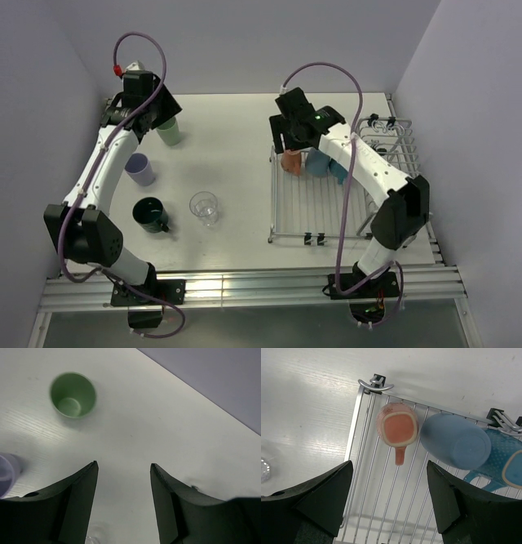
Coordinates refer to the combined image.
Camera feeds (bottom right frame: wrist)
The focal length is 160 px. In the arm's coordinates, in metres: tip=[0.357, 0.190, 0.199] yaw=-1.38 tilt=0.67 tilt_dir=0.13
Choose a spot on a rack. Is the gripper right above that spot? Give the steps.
Rack: pixel (384, 503)
Where the gripper would land: (389, 434)
Error right in the image ≈ -0.014 m
Error up in the image ≈ -0.159 m
Image right, in the arm's axes = (cos(yaw), sin(yaw)) = (cos(-1.38), sin(-1.38)) = (0.190, -0.982)
Image up, in the arm's axes = (-sin(yaw), cos(yaw)) = (0.982, 0.190)
Move = error right * image right + error up * image up = -0.014 * (0.190, -0.982) + (-0.159) * (0.982, 0.190) = (-0.159, -0.016) m
New position = tip + move = (0.357, 0.190) + (-0.159, -0.016) = (0.198, 0.174) m
Distance to move = sqrt((-0.159)^2 + (-0.016)^2) = 0.160 m
Lined up (within 0.02 m)? 0.160 >= 0.02, so no
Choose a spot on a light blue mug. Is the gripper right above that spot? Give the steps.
Light blue mug: pixel (454, 441)
Where the gripper would land: (389, 434)
Error right in the image ≈ 0.077 m
Error up in the image ≈ 0.014 m, after correcting for the viewing angle (in raw pixels, the point is below the landing spot)
Image right, in the arm's axes = (cos(yaw), sin(yaw)) = (cos(-1.38), sin(-1.38)) = (0.190, -0.982)
Image up, in the arm's axes = (-sin(yaw), cos(yaw)) = (0.982, 0.190)
Move = error right * image right + error up * image up = 0.077 * (0.190, -0.982) + 0.014 * (0.982, 0.190) = (0.028, -0.073) m
New position = tip + move = (0.357, 0.190) + (0.028, -0.073) = (0.385, 0.117) m
Distance to move = sqrt(0.028^2 + (-0.073)^2) = 0.078 m
Lined up (within 0.02 m)? 0.078 >= 0.02, so no
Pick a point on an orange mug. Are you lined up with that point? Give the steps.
Orange mug: pixel (397, 425)
Where the gripper would land: (389, 434)
Error right in the image ≈ 0.010 m
Error up in the image ≈ 0.032 m
Image right, in the arm's axes = (cos(yaw), sin(yaw)) = (cos(-1.38), sin(-1.38)) = (0.190, -0.982)
Image up, in the arm's axes = (-sin(yaw), cos(yaw)) = (0.982, 0.190)
Move = error right * image right + error up * image up = 0.010 * (0.190, -0.982) + 0.032 * (0.982, 0.190) = (0.033, -0.004) m
New position = tip + move = (0.357, 0.190) + (0.033, -0.004) = (0.390, 0.186) m
Distance to move = sqrt(0.033^2 + (-0.004)^2) = 0.033 m
Lined up (within 0.02 m)? 0.033 >= 0.02, so no
